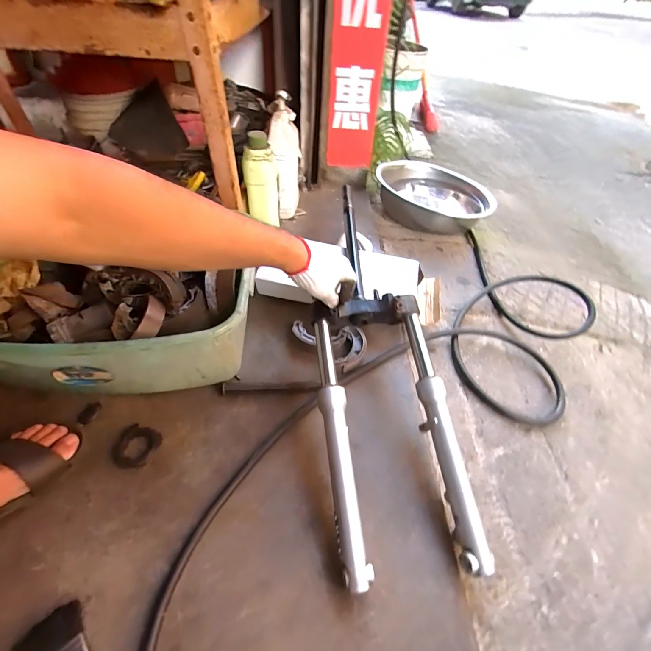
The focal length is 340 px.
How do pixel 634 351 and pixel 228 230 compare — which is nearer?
pixel 228 230

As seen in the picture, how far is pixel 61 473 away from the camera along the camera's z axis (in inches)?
18.71

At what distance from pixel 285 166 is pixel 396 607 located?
914mm

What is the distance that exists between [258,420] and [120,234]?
36.2 centimetres

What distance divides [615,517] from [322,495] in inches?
17.89

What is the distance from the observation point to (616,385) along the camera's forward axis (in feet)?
2.44

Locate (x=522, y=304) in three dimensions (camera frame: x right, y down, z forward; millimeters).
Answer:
(490, -53, 846)

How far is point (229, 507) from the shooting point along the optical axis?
463 millimetres

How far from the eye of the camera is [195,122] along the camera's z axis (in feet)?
3.07

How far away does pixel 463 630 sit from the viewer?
0.38 meters

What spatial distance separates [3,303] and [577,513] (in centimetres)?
93.1

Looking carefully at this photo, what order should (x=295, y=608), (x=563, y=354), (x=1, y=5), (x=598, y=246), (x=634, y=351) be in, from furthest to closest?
(x=598, y=246) → (x=634, y=351) → (x=563, y=354) → (x=1, y=5) → (x=295, y=608)

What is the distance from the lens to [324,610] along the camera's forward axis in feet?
1.28

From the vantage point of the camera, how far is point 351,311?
23.00 inches

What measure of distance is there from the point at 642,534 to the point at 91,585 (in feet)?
2.49

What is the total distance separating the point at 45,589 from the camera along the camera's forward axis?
1.309ft

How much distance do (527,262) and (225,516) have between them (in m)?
1.05

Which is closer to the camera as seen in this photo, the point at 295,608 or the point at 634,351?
the point at 295,608

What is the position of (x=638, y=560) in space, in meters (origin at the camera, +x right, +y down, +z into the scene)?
(0.446, 0.335, 0.485)

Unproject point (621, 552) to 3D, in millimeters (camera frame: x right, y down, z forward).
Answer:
(425, 325, 488)

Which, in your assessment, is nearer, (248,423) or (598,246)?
(248,423)

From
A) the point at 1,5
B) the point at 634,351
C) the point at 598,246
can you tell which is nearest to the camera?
the point at 1,5

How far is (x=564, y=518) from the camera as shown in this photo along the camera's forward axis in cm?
50.4
